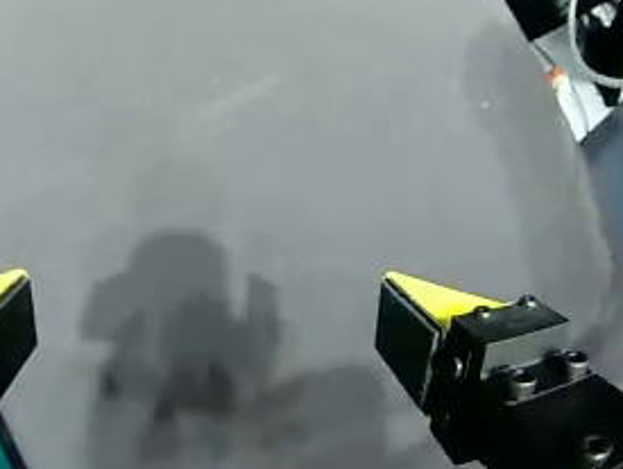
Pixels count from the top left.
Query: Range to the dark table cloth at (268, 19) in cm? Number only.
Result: 38.1
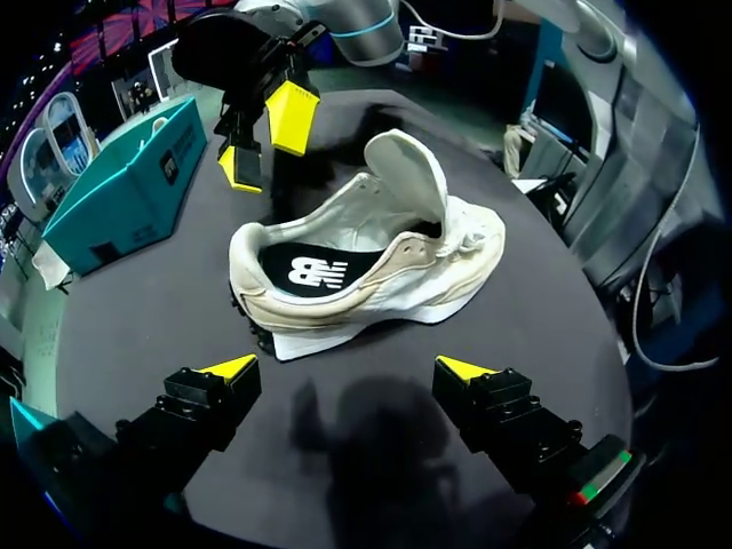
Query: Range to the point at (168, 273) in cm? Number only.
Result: 25.8
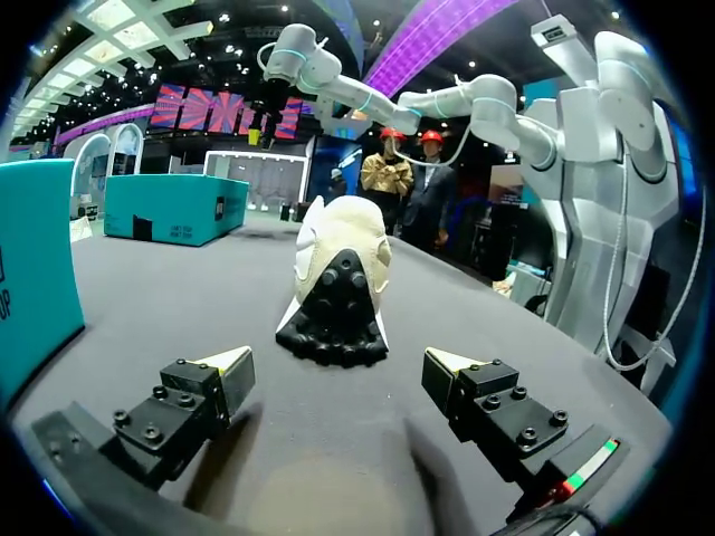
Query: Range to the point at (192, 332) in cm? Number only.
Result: 16.2
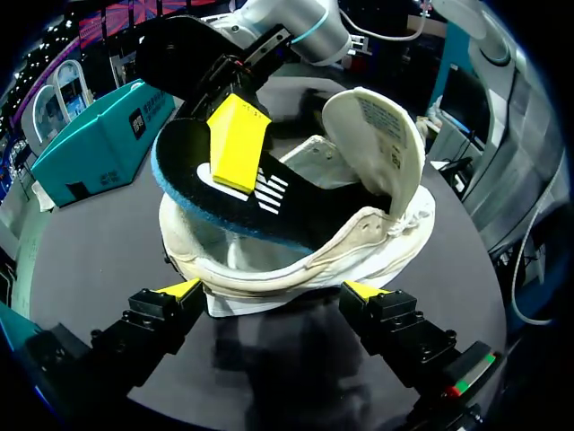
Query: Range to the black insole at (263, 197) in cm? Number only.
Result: 8.4
